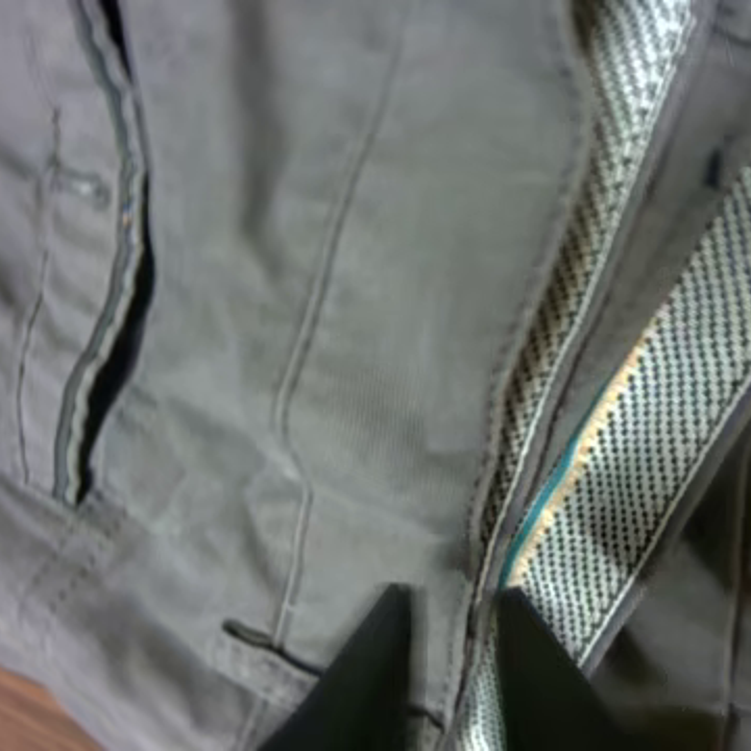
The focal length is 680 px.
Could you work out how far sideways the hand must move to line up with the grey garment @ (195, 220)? My estimate is 6.3 cm left.
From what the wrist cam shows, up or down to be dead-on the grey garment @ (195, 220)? Looks like up.
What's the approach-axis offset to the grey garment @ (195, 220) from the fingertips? 9.4 cm forward.
